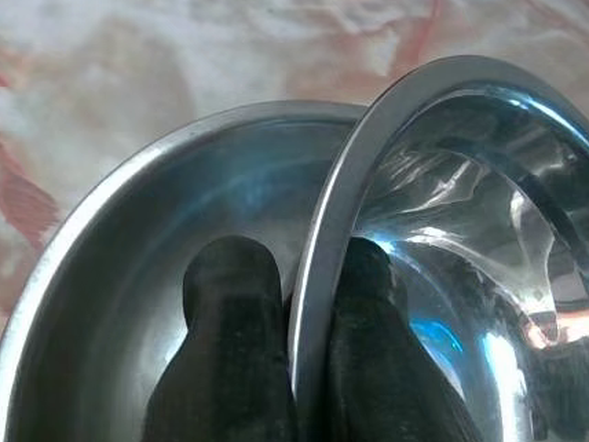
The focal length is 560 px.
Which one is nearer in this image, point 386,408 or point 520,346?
point 386,408

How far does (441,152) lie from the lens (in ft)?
0.455

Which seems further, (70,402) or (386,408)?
(70,402)

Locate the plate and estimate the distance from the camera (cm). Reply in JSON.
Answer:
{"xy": [105, 267], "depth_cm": 12.1}

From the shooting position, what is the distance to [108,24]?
0.194 meters

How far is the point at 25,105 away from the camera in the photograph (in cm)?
16.3

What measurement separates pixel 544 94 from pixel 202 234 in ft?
0.297

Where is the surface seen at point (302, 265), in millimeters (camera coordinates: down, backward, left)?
(6, -75, -1)

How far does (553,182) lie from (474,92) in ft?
0.169

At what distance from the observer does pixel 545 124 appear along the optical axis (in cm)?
14.0

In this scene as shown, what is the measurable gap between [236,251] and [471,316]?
0.106 metres

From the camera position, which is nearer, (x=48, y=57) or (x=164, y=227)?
(x=164, y=227)

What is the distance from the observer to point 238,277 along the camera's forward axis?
0.076 meters

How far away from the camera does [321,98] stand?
0.218 metres

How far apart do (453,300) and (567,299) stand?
0.032 metres

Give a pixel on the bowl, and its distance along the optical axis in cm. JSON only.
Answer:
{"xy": [490, 212], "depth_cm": 15.9}

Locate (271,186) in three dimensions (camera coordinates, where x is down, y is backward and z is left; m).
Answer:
(-0.010, -0.162, 0.007)

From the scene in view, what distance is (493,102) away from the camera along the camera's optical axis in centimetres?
12.7

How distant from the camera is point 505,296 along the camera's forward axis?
16.7 centimetres
